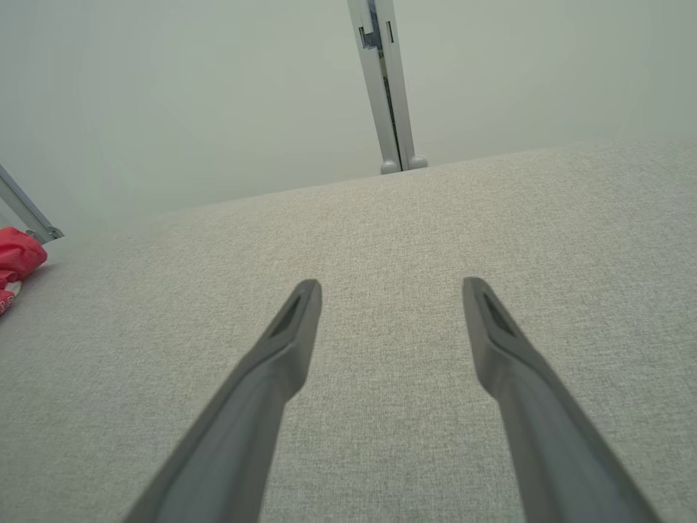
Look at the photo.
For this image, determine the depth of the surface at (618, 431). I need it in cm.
17 cm
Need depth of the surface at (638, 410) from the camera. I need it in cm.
17 cm
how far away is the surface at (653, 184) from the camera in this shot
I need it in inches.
12 in
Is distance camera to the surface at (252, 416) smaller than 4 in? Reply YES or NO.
YES
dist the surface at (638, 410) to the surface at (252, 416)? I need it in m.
0.21 m
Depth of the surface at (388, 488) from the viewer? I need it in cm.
18 cm
